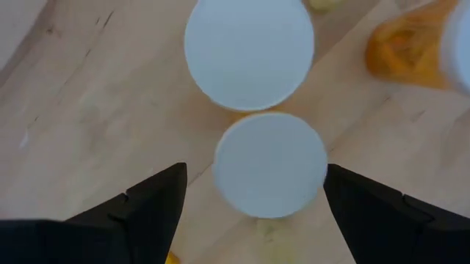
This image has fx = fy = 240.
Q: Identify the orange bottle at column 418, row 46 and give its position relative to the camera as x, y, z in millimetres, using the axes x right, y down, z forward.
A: [80, -39, 103]
